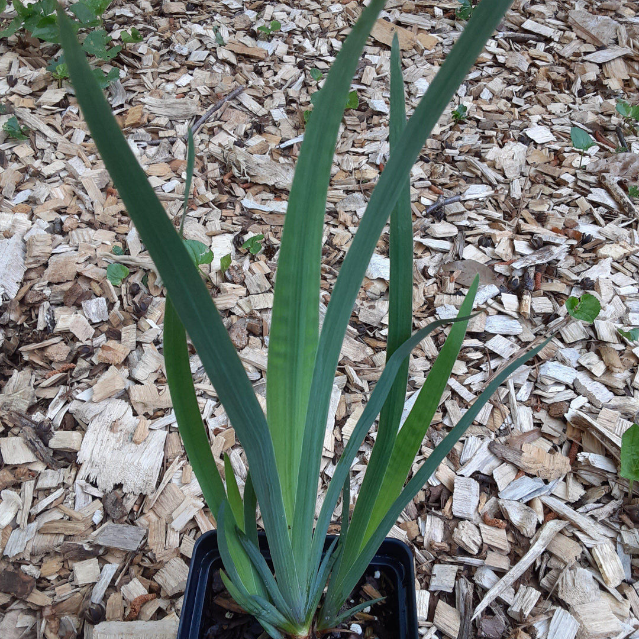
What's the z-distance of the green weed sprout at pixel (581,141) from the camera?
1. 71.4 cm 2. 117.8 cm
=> 1. 71.4 cm
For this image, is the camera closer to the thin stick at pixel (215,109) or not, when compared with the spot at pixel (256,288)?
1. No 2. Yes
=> 1. No
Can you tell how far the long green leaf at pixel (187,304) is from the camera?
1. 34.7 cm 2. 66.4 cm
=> 1. 34.7 cm
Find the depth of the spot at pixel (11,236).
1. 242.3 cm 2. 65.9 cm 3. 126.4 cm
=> 2. 65.9 cm
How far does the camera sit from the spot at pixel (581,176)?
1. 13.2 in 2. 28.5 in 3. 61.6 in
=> 2. 28.5 in
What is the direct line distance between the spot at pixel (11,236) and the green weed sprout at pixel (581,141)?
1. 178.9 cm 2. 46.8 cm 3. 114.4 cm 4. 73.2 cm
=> 2. 46.8 cm
